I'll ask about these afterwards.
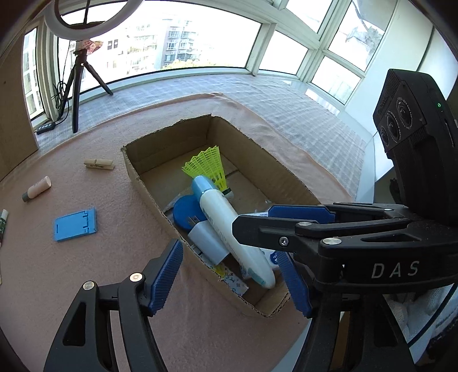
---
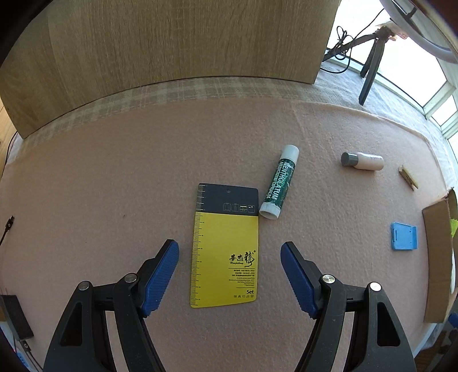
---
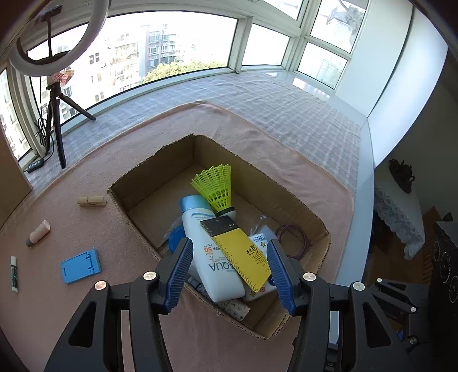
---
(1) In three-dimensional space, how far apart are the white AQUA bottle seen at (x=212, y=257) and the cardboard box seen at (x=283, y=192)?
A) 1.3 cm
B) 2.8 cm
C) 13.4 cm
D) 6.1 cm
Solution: C)
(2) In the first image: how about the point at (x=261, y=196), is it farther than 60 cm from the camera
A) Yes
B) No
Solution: B)
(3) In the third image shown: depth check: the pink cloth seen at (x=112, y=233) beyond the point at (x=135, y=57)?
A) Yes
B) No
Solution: B)
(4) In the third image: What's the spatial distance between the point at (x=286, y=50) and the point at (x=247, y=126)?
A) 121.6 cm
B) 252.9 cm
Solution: A)
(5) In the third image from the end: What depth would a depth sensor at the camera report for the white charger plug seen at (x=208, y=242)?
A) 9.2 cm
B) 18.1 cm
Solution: B)
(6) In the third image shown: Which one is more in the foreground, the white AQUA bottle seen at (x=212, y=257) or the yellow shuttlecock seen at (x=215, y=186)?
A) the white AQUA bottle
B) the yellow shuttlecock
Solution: A)
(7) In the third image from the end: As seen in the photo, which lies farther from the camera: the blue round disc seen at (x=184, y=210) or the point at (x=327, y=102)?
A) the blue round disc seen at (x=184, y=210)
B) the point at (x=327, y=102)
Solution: B)
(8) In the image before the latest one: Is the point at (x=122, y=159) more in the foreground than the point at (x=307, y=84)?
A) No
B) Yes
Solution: B)
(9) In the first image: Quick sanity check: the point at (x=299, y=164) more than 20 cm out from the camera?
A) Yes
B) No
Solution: A)
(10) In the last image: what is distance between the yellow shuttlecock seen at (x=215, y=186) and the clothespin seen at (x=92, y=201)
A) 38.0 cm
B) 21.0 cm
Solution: B)
